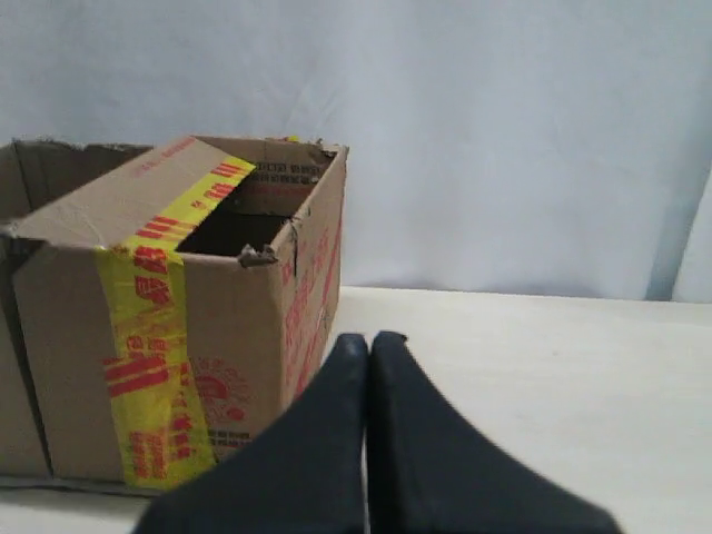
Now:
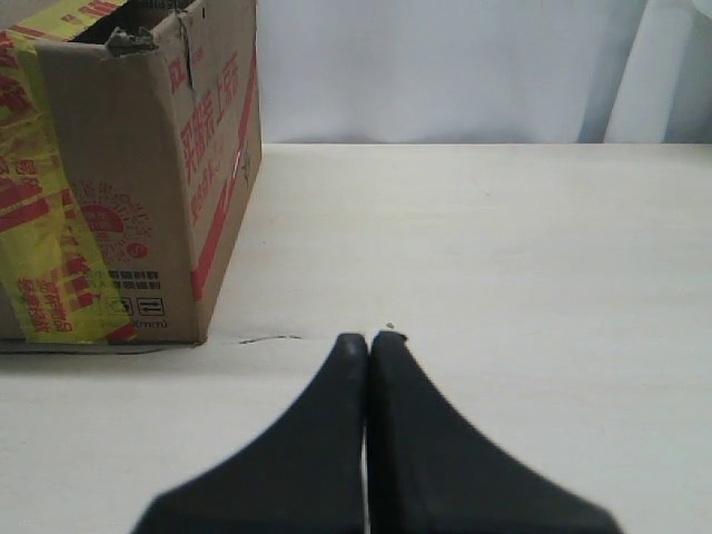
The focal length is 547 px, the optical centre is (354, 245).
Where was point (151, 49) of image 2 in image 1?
[273, 262]
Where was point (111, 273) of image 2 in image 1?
[210, 431]
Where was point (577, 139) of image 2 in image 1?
[645, 296]
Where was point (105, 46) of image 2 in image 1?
[237, 259]
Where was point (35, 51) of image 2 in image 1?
[182, 263]
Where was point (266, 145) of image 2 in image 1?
[343, 288]
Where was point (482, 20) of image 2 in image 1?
[548, 187]
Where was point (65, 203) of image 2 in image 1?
[182, 373]
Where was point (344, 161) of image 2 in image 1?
[414, 308]
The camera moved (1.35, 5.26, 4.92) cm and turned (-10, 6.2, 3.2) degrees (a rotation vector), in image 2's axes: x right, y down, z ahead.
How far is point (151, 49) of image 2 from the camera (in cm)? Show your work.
In image 1: (273, 262)
Lens distortion: small
Without the rotation = (273, 262) rotated by (10, -6.2, -3.2) degrees = (209, 172)
Parallax in y = 172 - 49 = 123 px
Pixels from centre = 172 - 245 = -73 px
Depth = (focal length · move down - pixels from centre · move ahead) / parallax = (547 · 5.26 - (-73) · 4.92) / 123 = (2877.22 - (-359.16)) / 123 = 3236.38 / 123 = 26.3 cm
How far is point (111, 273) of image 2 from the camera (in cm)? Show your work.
In image 1: (210, 431)
Lens distortion: small
Without the rotation = (210, 431) rotated by (10, -6.2, -3.2) degrees = (161, 343)
Parallax in y = 343 - 273 = 70 px
Pixels from centre = 343 - 245 = 98 px
Depth = (focal length · move down - pixels from centre · move ahead) / parallax = (547 · 5.26 - 98 · 4.92) / 70 = (2877.22 - 482.16) / 70 = 2395.06 / 70 = 34.2 cm
